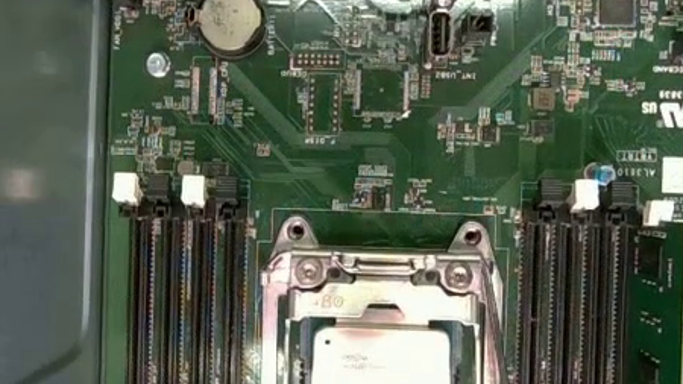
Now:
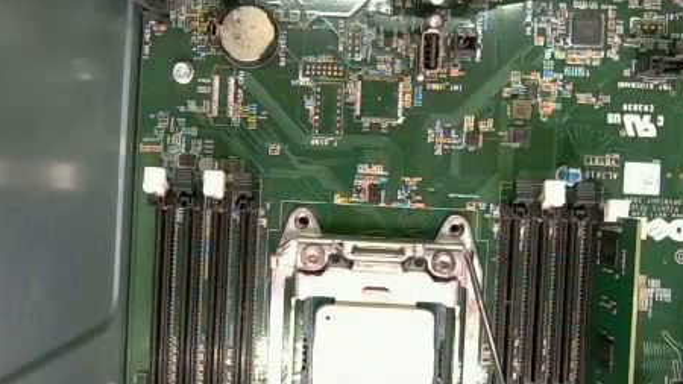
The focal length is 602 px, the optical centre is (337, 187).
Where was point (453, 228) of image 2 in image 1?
[468, 236]
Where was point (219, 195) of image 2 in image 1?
[200, 203]
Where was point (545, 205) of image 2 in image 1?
[575, 208]
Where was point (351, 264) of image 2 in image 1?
[353, 279]
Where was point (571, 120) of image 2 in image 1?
[600, 111]
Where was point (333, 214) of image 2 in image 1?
[331, 223]
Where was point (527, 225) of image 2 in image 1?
[553, 231]
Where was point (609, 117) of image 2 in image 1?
[644, 106]
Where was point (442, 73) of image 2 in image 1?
[452, 60]
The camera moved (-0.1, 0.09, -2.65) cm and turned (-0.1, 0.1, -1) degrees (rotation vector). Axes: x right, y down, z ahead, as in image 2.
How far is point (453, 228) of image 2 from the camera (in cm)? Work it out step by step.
Same point in image 1: (468, 236)
Lens distortion: small
Without the rotation = (468, 236) rotated by (0.1, -0.1, 1) degrees = (466, 237)
Parallax in x = 466 − 453 = 13 px
Pixels from centre = 466 − 337 = 129 px
Depth = (focal length × move right − pixels from centre × move ahead) ÷ parallax = (602 × (-0.1) − 129 × (-2.65)) ÷ 13 = (-60.2 − (-341.85)) ÷ 13 = 281.65 ÷ 13 = 21.7 cm
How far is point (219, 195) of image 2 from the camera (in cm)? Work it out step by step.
Same point in image 1: (200, 203)
Lens distortion: small
Without the rotation = (200, 203) rotated by (0.1, -0.1, 1) degrees = (199, 200)
Parallax in x = 199 − 219 = -20 px
Pixels from centre = 199 − 337 = -138 px
Depth = (focal length × move right − pixels from centre × move ahead) ÷ parallax = (602 × (-0.1) − (-138) × (-2.65)) ÷ (-20) = (-60.2 − 365.7) ÷ (-20) = -425.9 ÷ (-20) = 21.3 cm
